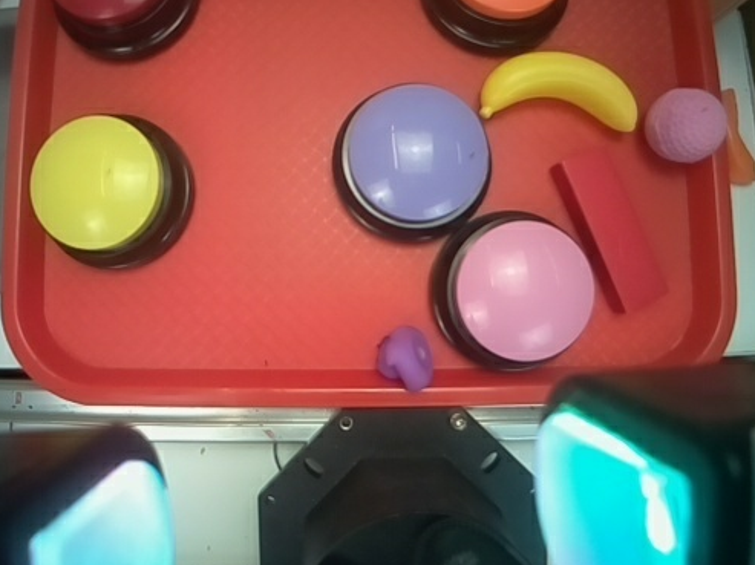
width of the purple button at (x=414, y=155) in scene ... 78 millimetres
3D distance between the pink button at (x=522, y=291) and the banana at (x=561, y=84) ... 116 millimetres
